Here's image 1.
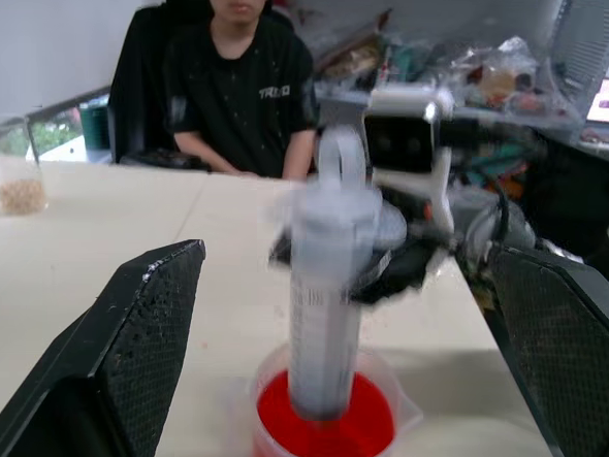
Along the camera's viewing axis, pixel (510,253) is 88 mm out.
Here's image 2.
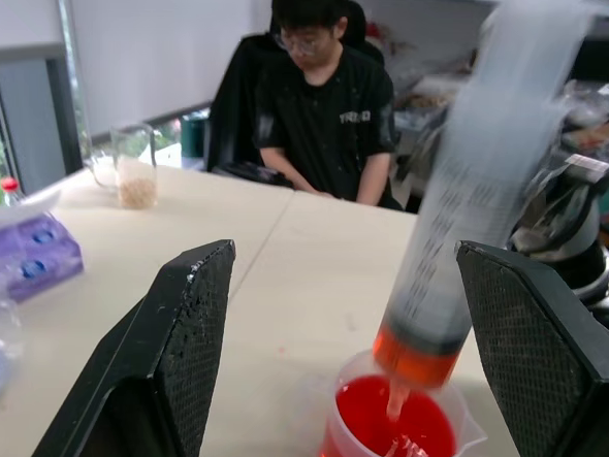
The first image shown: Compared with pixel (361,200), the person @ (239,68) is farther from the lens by 878 mm.
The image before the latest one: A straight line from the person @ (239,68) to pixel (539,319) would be 1070 mm long.
